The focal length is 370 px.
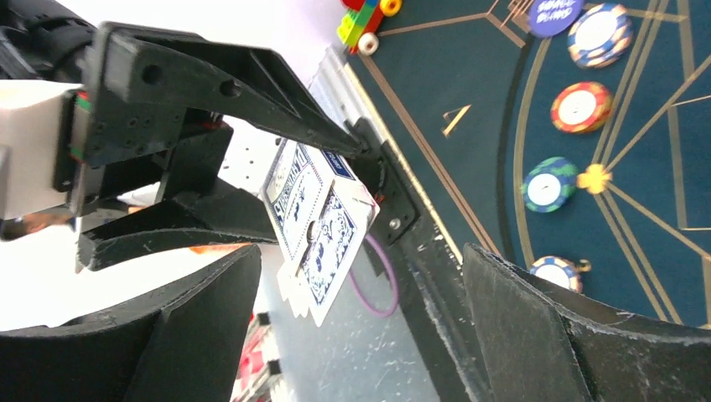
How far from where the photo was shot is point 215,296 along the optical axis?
0.102m

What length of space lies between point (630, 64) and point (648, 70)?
1.4cm

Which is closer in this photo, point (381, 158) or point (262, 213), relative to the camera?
point (262, 213)

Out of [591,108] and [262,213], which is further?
[591,108]

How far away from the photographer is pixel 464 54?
1.356 ft

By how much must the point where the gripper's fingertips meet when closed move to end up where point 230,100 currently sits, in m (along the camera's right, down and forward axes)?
(-0.057, -0.074, 0.016)

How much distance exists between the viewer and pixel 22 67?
0.563ft

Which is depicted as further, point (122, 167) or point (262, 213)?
point (262, 213)

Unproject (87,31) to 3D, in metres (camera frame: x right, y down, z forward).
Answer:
(-0.142, -0.090, 0.186)

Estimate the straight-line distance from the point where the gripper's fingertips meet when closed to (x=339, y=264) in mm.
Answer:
20

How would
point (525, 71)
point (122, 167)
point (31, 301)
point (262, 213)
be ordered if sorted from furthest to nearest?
1. point (31, 301)
2. point (525, 71)
3. point (262, 213)
4. point (122, 167)

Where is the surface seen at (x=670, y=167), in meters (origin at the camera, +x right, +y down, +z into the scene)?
(0.217, -0.027, 0.254)

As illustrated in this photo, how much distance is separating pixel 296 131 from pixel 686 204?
26.5 cm

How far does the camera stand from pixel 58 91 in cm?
14.0

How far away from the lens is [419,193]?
46.1 centimetres

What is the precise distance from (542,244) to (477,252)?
9.04 inches

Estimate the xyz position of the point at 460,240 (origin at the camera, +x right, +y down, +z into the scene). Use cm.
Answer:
(10.9, 3.9, 40.3)

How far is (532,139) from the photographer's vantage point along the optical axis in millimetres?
338

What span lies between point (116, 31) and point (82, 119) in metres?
0.038

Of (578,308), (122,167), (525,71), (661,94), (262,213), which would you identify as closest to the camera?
(578,308)

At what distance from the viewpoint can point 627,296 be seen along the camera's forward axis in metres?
0.270

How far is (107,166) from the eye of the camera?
0.565 ft

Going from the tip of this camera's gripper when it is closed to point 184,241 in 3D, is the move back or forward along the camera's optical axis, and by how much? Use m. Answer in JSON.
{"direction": "forward", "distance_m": 0.055}

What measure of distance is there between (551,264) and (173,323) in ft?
0.979

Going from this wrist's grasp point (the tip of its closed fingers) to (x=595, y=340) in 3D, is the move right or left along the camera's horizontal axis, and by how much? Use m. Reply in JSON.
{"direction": "right", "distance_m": 0.044}

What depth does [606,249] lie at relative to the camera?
0.930 ft

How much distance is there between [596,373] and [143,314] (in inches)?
3.48
